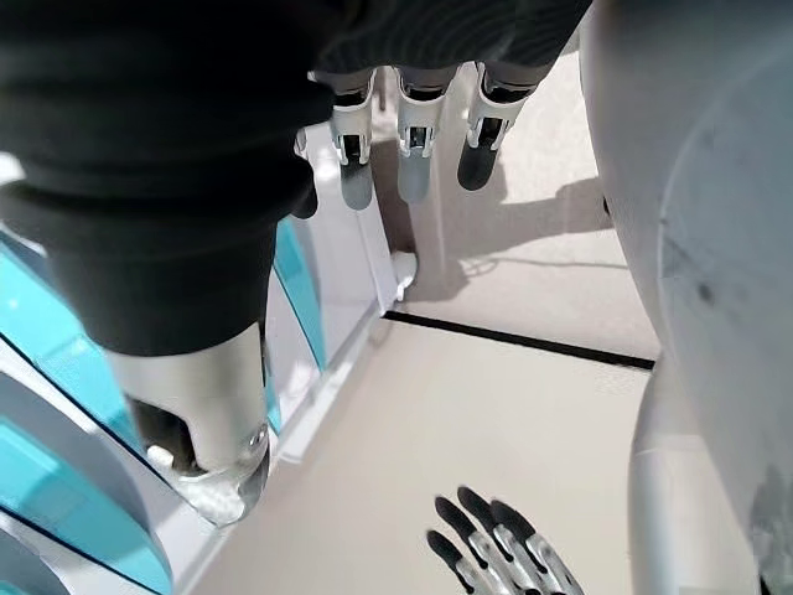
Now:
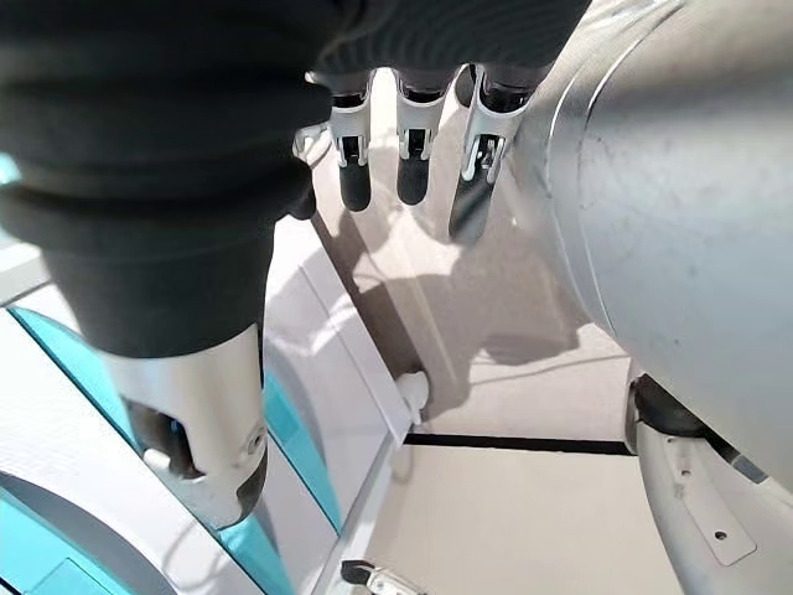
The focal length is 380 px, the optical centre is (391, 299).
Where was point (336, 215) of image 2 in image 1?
hidden
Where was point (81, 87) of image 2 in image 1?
on the gripper
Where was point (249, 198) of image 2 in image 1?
on the gripper
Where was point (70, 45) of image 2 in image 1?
on the gripper
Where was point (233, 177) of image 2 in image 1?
on the gripper
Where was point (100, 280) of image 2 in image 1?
on the gripper
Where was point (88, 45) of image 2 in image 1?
on the gripper
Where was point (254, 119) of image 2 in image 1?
on the gripper
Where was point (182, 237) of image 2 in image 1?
on the gripper
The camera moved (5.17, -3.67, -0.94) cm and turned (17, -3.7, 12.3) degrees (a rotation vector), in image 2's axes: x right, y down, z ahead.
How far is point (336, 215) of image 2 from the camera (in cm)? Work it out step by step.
In image 1: hidden, so can't triangulate
Depth ≈ 80.2 cm
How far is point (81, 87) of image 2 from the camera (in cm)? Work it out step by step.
In image 1: it moves with the camera, so can't triangulate
Depth ≈ 3.8 cm
